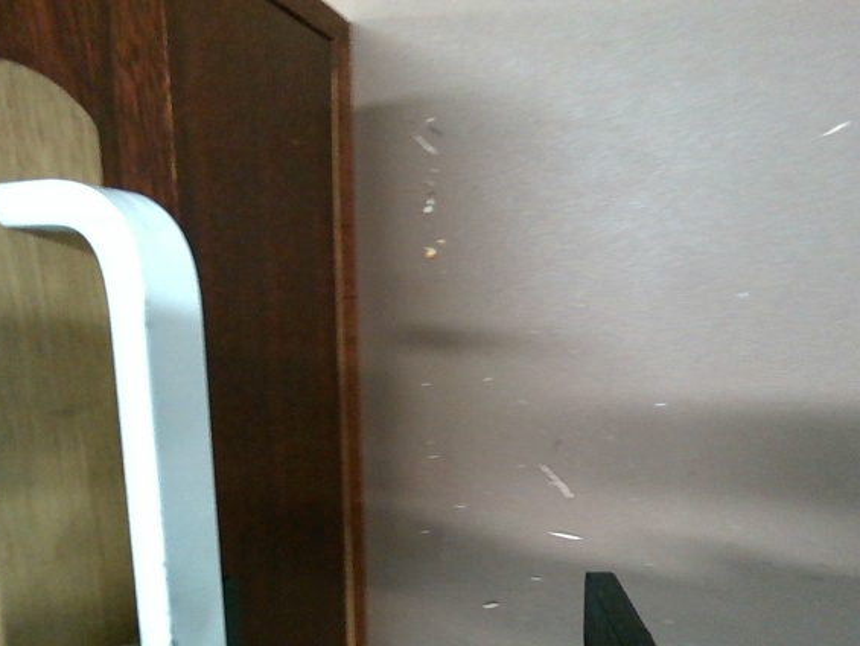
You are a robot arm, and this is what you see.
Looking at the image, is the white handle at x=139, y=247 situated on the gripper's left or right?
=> left
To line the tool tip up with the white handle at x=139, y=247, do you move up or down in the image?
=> up
